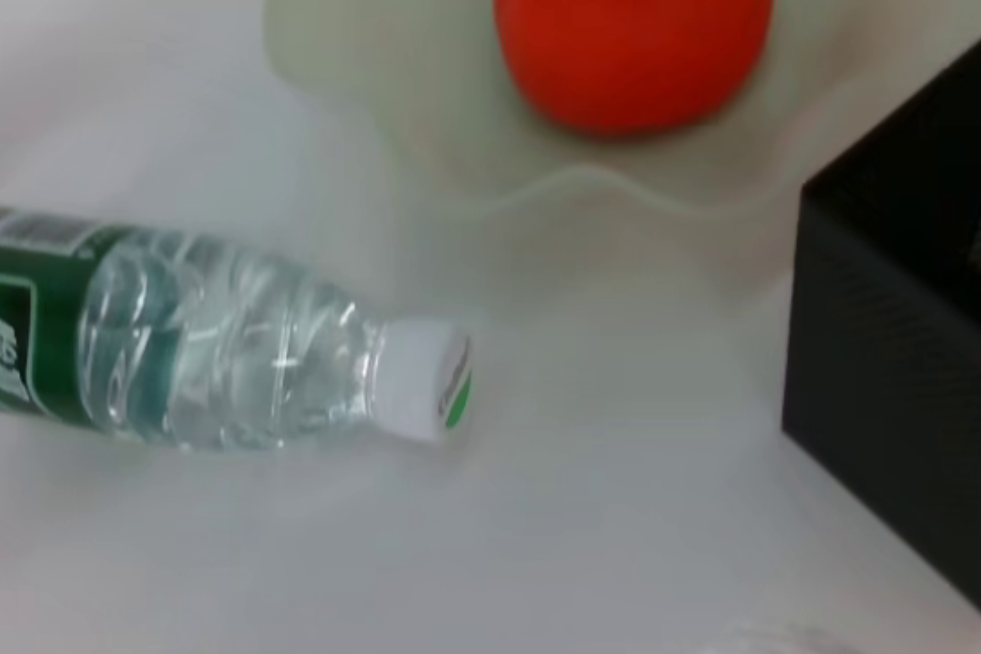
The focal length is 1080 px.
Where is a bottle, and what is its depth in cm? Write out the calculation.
Location: (194, 343)
Edges: (174, 446), (202, 234)
Span in the image = sqrt((202 - 174)^2 + (446 - 234)^2) = 214 px
True span ≈ 5.9 cm
Distance from the camera = focal length * true span / span in the image = 1080 * 5.9 / 214 = 29.8 cm
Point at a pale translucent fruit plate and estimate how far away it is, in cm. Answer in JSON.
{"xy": [380, 20], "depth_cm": 38.1}
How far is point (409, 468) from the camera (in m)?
0.310
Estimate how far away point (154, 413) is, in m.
0.291
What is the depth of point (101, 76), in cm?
40.8
